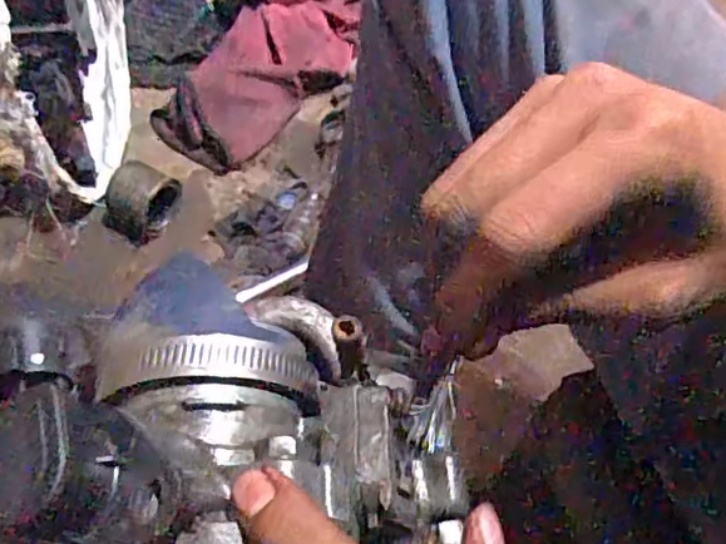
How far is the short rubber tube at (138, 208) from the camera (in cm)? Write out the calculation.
Opposite edges: (155, 168), (122, 236)
Real size: about 9.0 cm
Size in the image = sqrt((155 - 122)^2 + (236 - 168)^2) = 76 px
Focal length: about 720 px
Depth = focal length * real size / size in the image = 720 * 9.0 / 76 = 85.3 cm
